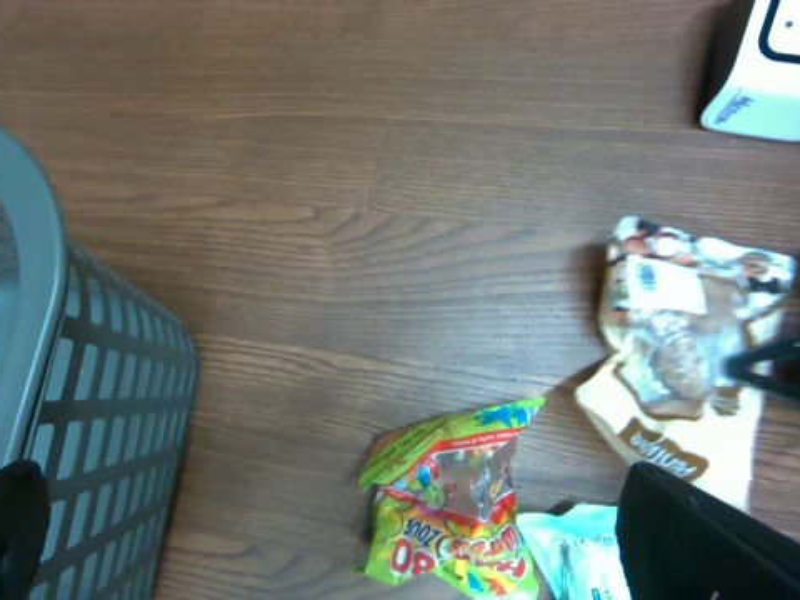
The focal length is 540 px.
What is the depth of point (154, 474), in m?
0.37
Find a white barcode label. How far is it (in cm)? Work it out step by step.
Position in the image: (665, 285)
Opposite edges: (627, 282), (702, 287)
Size in the image = √((702 - 627)² + (287 - 282)²) = 75 px
Physical size ≈ 5.3 cm
Distance = focal length × physical size / size in the image = 540 × 5.3 / 75 = 38.2 cm
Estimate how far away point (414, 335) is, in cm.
44.6
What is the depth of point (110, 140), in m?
0.53
